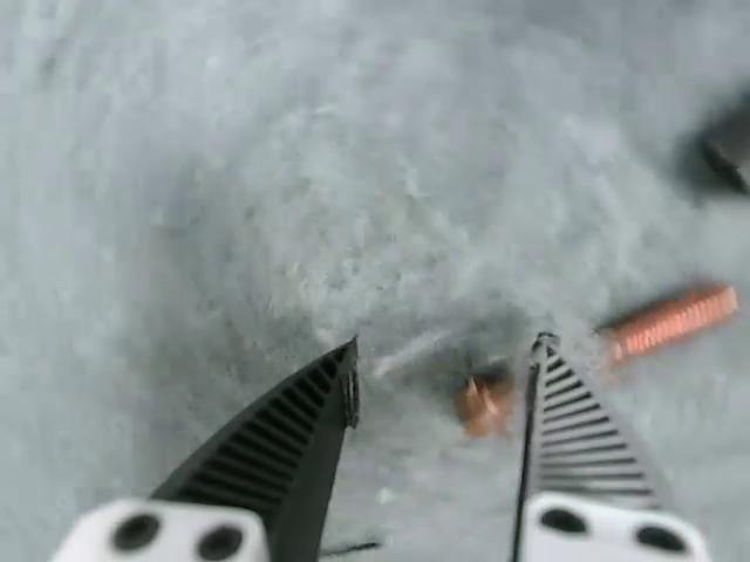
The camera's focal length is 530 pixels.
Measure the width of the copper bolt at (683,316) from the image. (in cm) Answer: The copper bolt at (683,316): about 1.1 centimeters.
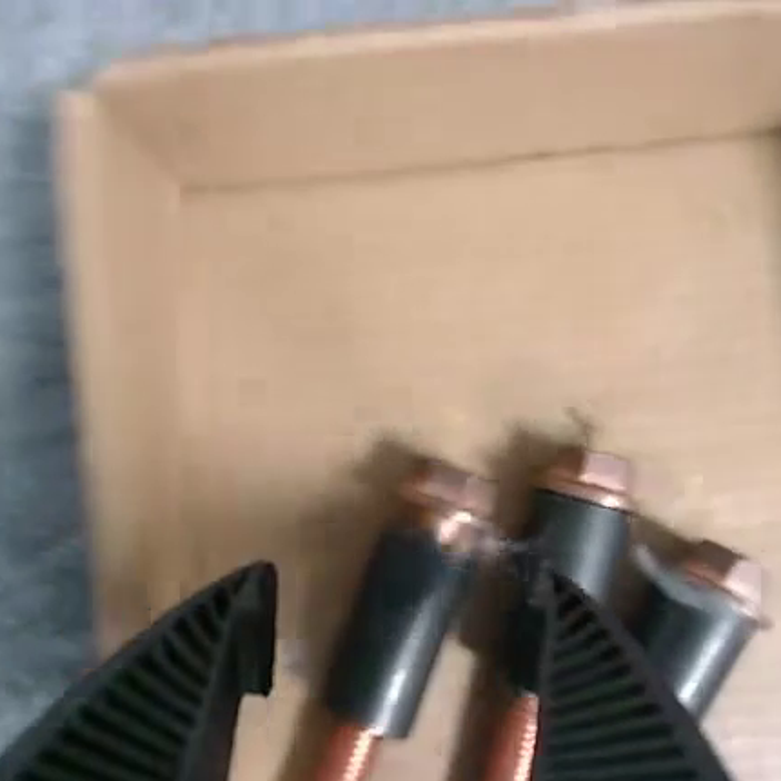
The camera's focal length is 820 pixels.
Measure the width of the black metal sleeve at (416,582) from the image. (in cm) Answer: The black metal sleeve at (416,582): about 1.7 centimeters.
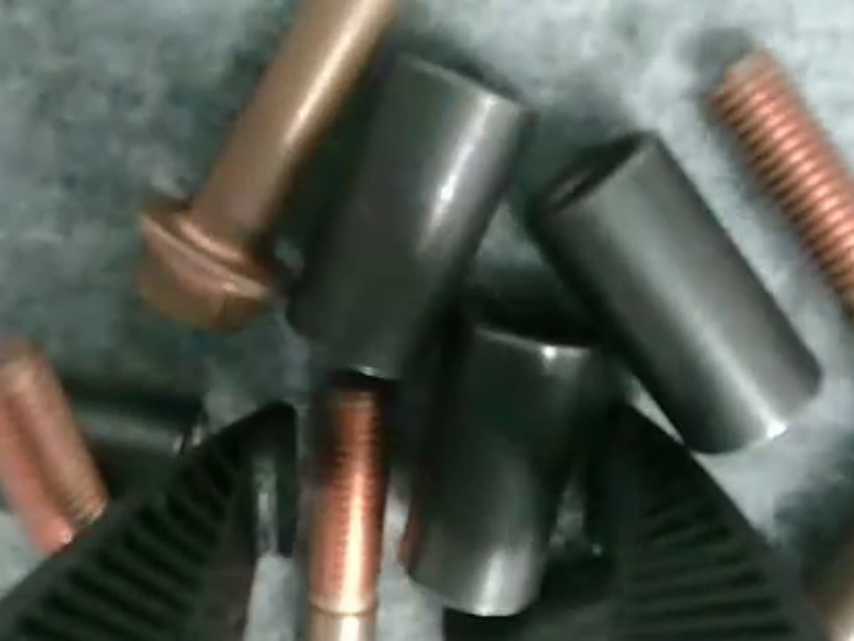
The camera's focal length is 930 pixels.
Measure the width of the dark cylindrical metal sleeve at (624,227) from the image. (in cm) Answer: The dark cylindrical metal sleeve at (624,227): about 1.7 centimeters.
